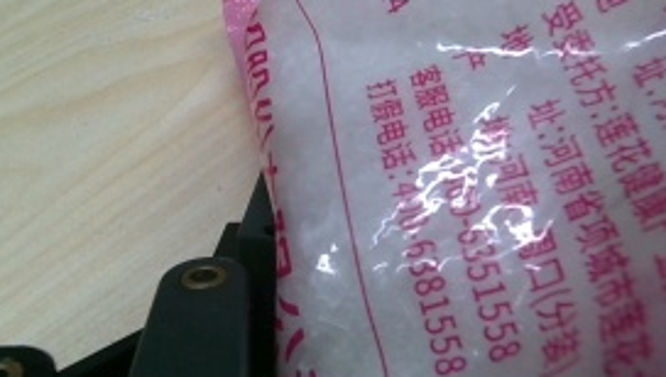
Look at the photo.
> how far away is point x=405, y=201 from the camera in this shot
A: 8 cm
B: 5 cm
A
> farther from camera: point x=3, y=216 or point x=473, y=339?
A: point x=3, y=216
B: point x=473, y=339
A
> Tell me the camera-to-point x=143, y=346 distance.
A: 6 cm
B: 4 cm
A
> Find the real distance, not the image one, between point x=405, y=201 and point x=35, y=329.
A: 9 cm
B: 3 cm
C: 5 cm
A
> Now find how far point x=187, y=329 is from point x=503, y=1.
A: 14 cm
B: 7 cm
B
